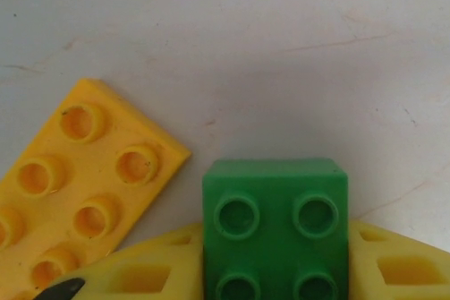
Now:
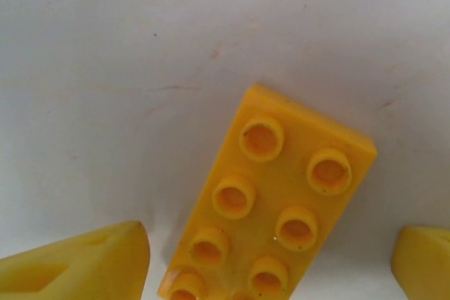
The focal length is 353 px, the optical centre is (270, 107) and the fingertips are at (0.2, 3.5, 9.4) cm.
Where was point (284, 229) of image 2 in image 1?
[78, 215]
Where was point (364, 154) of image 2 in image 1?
[172, 157]
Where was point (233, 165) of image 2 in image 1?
[46, 143]
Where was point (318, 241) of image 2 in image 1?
[110, 232]
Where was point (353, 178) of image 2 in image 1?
[156, 175]
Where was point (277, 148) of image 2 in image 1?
[92, 133]
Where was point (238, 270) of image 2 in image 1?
[20, 256]
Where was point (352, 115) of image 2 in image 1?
[178, 126]
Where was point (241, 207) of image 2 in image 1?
[43, 186]
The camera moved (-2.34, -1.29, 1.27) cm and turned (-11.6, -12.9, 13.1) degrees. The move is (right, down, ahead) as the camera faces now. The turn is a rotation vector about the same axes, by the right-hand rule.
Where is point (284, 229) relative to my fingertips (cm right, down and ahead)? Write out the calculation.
In image 1: (78, 215)
Lens distortion: small
With the camera's turn undone = (78, 215) rotated by (11.6, 12.9, -13.1) degrees = (194, 162)
Shift in x = 194 − 284 = -90 px
Pixels from centre = 194 − 270 = -76 px
Depth = (focal length × move right − pixels from centre × move ahead) ÷ shift = (353 × (-2.34) − (-76) × 1.27) ÷ (-90) = (-826.02 − (-96.52)) ÷ (-90) = -729.5 ÷ (-90) = 8.1 cm
Right of the camera = (x − centre x) × depth ÷ focal length = (284 − 270) × 8.1 ÷ 353 = 0.3 cm
Down from the camera = (y − centre y) × depth ÷ focal length = (229 − 107) × 8.1 ÷ 353 = 2.8 cm
From the fingertips = (right, down, depth) − fingertips = (0.3, 2.8, 8.1) − (0.2, 3.5, 9.4) = (0.1, -0.7, -1.3) cm
Would the fingertips close on that exact spot? maybe
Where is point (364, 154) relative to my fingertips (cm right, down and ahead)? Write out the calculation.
In image 1: (172, 157)
Lens distortion: small
With the camera's turn undone = (172, 157) rotated by (11.6, 12.9, -13.1) degrees = (259, 96)
Shift in x = 259 − 364 = -105 px
Pixels from centre = 259 − 270 = -11 px
Depth = (focal length × move right − pixels from centre × move ahead) ÷ shift = (353 × (-2.34) − (-11) × 1.27) ÷ (-105) = (-826.02 − (-13.97)) ÷ (-105) = -812.05 ÷ (-105) = 7.7 cm
Right of the camera = (x − centre x) × depth ÷ focal length = (364 − 270) × 7.7 ÷ 353 = 2.1 cm
Down from the camera = (y − centre y) × depth ÷ focal length = (154 − 107) × 7.7 ÷ 353 = 1.0 cm
From the fingertips = (right, down, depth) − fingertips = (2.1, 1.0, 7.7) − (0.2, 3.5, 9.4) = (1.9, -2.5, -1.7) cm
Would the fingertips close on that exact spot? no
